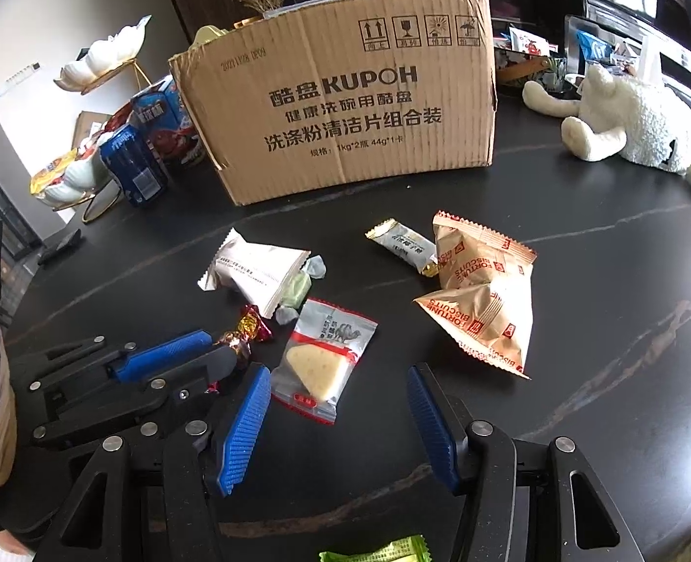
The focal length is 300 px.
- Range to the point at (335, 125) (meters)? Digits only.
= 0.202
- What's the length of the vector from the point at (281, 353) to the point at (409, 449) (meters)? Digits only.
= 0.089
- What depth would a depth sensor at the camera report for the point at (281, 353) (meters)? Digits only.
= 0.169
- What's the depth to the point at (544, 221) (meters)? Digits only.
= 0.188
